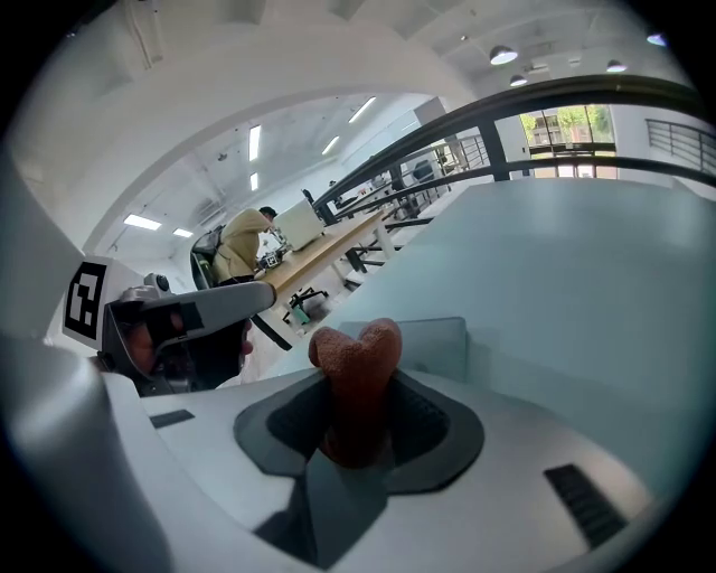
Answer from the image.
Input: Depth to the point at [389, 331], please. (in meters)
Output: 0.094
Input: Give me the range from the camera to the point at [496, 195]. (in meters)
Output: 0.318
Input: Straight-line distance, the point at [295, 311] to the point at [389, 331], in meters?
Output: 1.865
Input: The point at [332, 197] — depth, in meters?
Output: 1.329
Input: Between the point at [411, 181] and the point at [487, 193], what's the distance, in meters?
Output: 3.236
